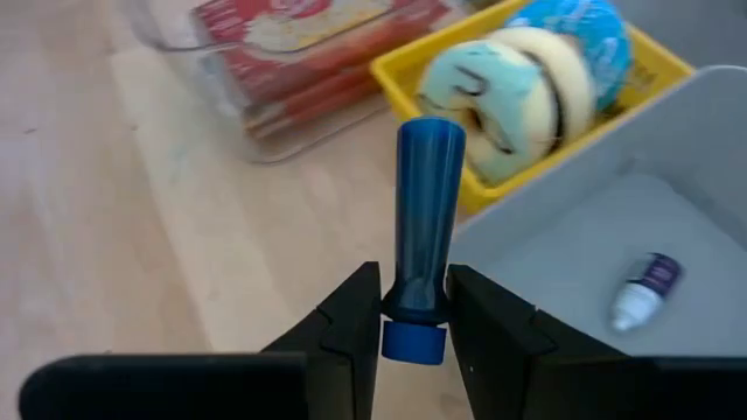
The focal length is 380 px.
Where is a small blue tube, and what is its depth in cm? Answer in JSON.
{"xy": [426, 200], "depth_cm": 9.8}
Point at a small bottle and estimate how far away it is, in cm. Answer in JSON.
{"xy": [647, 291], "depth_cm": 19.7}
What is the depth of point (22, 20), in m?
0.355
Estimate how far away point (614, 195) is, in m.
0.238
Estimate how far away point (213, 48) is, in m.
0.262
